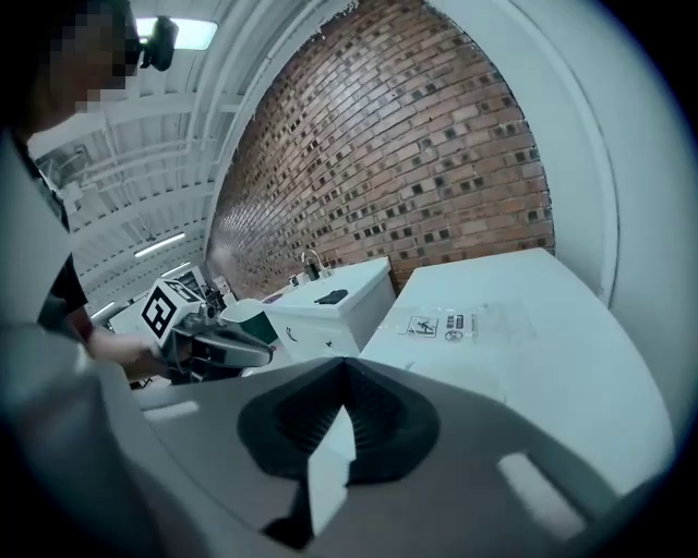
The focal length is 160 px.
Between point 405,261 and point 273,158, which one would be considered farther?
point 273,158

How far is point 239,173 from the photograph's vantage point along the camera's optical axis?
1.50 metres

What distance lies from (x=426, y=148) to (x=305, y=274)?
1181 millimetres

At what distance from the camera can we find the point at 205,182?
2076 mm

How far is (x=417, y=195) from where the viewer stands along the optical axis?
27.92 inches

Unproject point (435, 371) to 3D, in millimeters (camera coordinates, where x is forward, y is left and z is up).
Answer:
(271, -169, -182)

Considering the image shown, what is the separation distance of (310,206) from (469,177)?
98.5 centimetres

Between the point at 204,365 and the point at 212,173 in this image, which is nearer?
the point at 204,365

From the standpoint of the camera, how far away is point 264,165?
1.21 meters

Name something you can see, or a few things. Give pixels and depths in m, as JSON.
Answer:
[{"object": "bag", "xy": [459, 324], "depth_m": 0.353}]

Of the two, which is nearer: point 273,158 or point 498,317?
point 498,317

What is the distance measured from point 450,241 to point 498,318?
50.7 centimetres

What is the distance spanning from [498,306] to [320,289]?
0.85m

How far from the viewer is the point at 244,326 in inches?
84.33

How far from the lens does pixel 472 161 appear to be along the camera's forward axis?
503mm

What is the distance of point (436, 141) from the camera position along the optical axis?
1.781 feet

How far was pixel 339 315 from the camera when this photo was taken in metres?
0.62

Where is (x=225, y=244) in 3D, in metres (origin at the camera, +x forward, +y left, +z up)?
(2.801, 2.431, 0.640)
